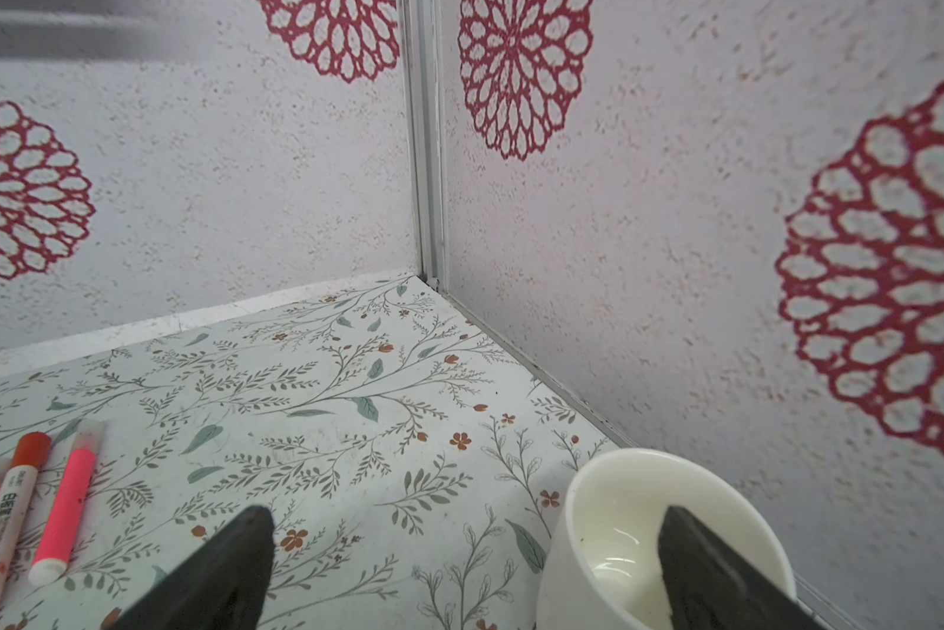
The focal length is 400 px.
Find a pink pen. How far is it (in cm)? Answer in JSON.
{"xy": [57, 540], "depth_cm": 23.5}
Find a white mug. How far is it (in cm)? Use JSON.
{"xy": [603, 614], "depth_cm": 13.6}
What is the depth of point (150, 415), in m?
0.34
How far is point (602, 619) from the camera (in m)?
0.14
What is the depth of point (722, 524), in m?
0.17
